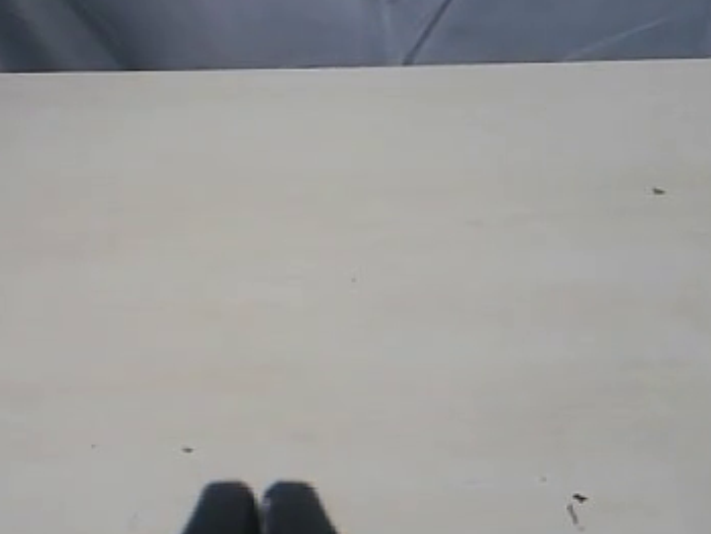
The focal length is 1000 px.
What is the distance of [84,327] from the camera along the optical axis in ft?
1.378

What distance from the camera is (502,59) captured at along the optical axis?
843mm

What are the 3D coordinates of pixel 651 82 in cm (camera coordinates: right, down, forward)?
(18.5, -11.6, 66.1)

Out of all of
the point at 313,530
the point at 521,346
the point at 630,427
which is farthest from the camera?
the point at 521,346

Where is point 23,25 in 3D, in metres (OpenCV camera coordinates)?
(-0.299, -0.218, 0.883)

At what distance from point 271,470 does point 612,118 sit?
1.157 ft

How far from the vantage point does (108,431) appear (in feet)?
1.204

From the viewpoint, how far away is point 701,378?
16.10 inches

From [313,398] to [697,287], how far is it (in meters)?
0.188

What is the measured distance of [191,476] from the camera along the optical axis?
0.350m

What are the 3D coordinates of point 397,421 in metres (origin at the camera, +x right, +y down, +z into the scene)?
(0.015, 0.058, 0.379)

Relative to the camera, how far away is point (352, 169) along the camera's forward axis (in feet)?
1.808

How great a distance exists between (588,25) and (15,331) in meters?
0.570

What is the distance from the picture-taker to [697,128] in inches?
23.79

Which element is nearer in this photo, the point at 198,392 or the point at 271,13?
the point at 198,392

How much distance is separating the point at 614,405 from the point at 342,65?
513 mm

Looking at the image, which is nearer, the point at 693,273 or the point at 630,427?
the point at 630,427

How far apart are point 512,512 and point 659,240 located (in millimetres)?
202

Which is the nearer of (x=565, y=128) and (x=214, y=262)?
(x=214, y=262)

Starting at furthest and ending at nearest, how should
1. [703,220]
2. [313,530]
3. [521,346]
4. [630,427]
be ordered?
[703,220], [521,346], [630,427], [313,530]

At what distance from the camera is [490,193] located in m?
0.531

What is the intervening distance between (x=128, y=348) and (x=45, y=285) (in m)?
0.065

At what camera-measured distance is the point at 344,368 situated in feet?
1.327
